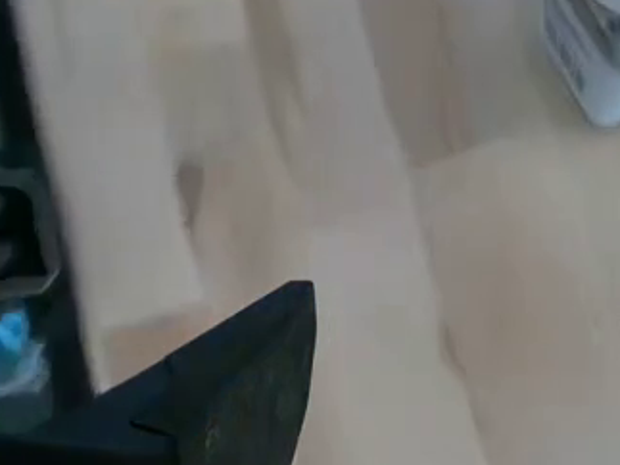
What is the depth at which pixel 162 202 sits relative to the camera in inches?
9.77

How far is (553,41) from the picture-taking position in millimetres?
181

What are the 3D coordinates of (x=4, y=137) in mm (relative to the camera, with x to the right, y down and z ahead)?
(-118, -38, 266)

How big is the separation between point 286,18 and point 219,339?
173 mm

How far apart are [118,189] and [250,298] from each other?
2.74 inches

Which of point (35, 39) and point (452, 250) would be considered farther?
point (35, 39)

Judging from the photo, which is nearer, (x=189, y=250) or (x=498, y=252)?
(x=498, y=252)

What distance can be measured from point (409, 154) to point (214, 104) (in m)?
0.078

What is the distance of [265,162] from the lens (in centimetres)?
23.3

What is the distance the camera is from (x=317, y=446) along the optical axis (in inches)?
8.81

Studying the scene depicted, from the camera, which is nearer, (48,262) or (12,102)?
(48,262)

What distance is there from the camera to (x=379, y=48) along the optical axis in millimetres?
218

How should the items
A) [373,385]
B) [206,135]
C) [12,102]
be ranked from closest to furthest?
[373,385] → [206,135] → [12,102]

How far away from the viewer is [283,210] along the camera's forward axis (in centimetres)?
23.0

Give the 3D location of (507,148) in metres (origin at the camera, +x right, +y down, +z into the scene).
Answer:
(0.067, -0.028, 0.201)

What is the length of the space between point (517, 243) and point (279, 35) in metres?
0.115

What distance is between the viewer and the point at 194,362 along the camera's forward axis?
0.078 metres

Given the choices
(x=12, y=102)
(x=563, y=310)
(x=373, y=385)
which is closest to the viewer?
(x=563, y=310)

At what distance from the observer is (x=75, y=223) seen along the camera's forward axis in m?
0.261

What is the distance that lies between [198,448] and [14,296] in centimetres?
19.2

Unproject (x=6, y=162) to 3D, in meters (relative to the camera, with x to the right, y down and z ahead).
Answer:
(-0.116, -0.028, 0.262)

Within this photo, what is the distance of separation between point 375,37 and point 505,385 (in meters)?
0.129

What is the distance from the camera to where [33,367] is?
0.873 ft
